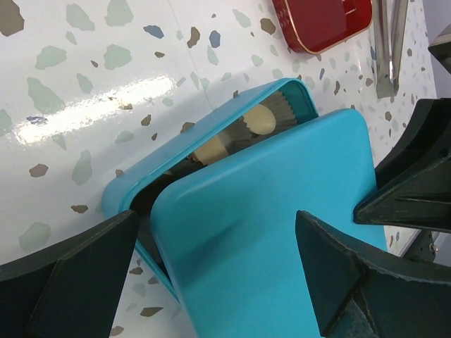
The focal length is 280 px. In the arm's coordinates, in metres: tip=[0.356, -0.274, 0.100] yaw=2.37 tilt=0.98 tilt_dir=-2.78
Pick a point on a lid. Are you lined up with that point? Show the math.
Lid: pixel (223, 221)
Spot straight below the gripper: (207, 214)
Error right in the image ≈ 0.011 m
Error up in the image ≈ -0.005 m
Image right, in the arm's axes = (cos(yaw), sin(yaw)) = (cos(2.37), sin(2.37)) = (-0.717, 0.697)
Image up, in the arm's axes = (-sin(yaw), cos(yaw)) = (-0.697, -0.717)
Move = error right × image right + error up × image up = 0.011 × (-0.717, 0.697) + (-0.005) × (-0.697, -0.717) = (-0.004, 0.011) m
Goal = tip + move = (0.356, -0.274) + (-0.004, 0.011) = (0.352, -0.263) m
Distance to move = √((-0.004)² + 0.011²) = 0.012 m
Lined up (within 0.02 m)? 0.012 < 0.02, so yes
